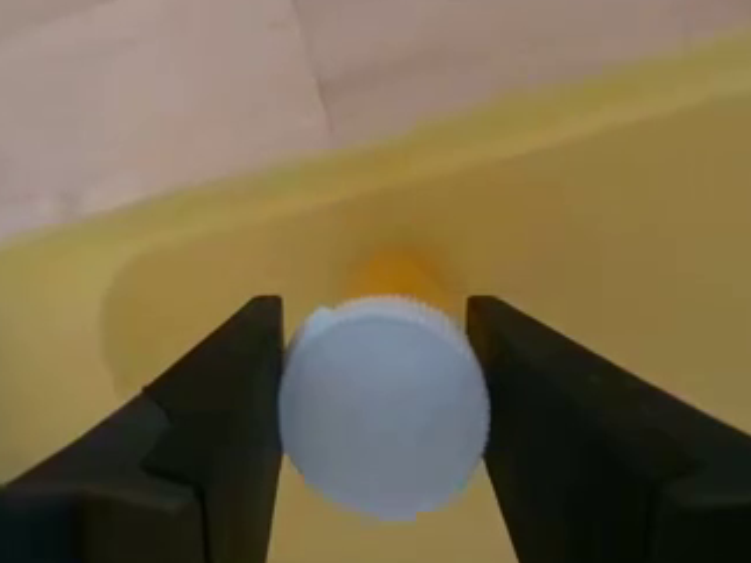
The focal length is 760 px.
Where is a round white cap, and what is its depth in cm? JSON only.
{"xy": [384, 401], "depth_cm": 9.1}
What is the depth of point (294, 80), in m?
0.153
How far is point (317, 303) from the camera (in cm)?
15.6
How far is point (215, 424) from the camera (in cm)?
6.8
